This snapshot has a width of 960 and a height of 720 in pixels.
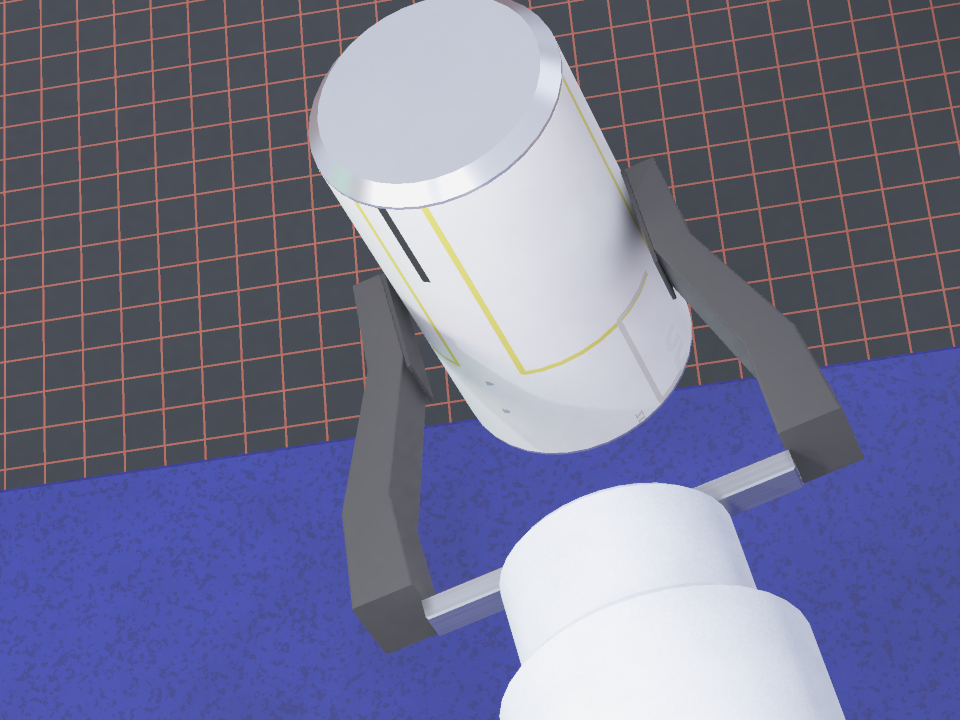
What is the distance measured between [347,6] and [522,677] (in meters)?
1.479

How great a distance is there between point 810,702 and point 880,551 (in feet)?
1.070

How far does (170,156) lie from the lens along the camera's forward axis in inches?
79.79

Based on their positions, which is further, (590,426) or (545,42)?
(590,426)

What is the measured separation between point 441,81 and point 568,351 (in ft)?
0.269

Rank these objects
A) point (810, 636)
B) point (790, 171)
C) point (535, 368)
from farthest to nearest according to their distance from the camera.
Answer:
point (790, 171) > point (535, 368) > point (810, 636)

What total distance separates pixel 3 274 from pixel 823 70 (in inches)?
23.45

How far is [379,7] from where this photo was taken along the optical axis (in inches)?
81.01

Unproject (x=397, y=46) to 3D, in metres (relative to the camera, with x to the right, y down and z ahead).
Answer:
(-0.020, -0.078, 0.698)

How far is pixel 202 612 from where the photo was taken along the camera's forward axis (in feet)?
3.145

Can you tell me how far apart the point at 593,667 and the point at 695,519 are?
5.2 cm

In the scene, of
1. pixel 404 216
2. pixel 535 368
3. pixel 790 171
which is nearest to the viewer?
pixel 404 216

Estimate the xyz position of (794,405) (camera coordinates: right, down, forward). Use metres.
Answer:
(0.074, 0.011, 0.660)

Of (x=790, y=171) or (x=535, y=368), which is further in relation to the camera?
(x=790, y=171)

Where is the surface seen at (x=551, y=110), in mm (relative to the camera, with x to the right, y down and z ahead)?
(17, -60, 674)

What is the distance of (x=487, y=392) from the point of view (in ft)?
2.437

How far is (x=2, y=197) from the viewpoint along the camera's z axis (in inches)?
80.08

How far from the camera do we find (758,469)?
0.662 m

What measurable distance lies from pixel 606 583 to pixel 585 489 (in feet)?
1.074

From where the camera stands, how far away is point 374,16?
205.5 centimetres

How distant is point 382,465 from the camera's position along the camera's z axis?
0.693 metres

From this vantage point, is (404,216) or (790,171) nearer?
(404,216)

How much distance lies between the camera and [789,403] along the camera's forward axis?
0.661 meters
